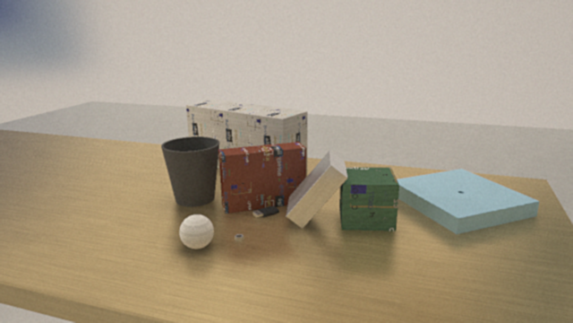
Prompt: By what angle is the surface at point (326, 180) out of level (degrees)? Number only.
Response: 90

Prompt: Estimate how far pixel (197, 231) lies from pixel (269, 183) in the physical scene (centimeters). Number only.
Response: 15.0

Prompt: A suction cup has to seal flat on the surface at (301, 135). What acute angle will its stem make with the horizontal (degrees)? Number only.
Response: 0

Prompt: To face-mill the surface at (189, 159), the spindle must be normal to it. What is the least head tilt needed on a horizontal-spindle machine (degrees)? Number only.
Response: 8

